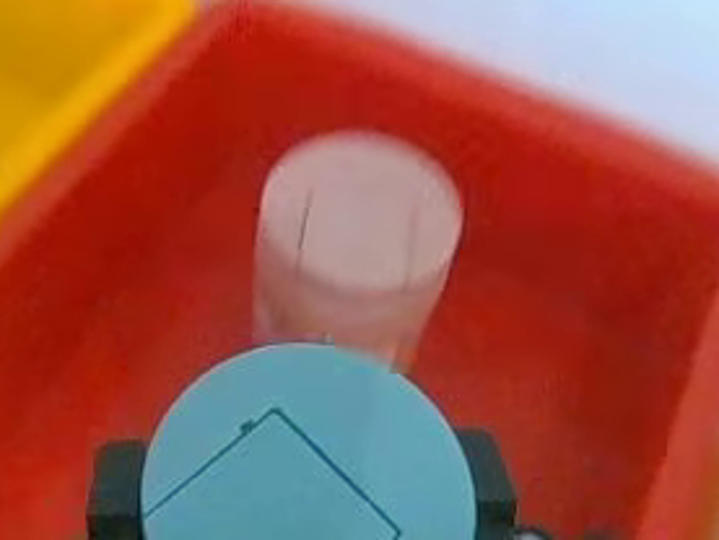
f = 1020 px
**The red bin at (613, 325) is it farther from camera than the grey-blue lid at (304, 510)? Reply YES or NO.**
YES

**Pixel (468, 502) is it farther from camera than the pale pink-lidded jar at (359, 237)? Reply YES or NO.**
NO

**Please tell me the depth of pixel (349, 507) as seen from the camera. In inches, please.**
about 5.6 inches

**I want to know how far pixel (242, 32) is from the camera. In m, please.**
about 0.323 metres

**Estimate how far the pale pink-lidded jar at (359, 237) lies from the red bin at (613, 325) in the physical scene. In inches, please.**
about 4.9 inches

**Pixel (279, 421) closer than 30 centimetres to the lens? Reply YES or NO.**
YES

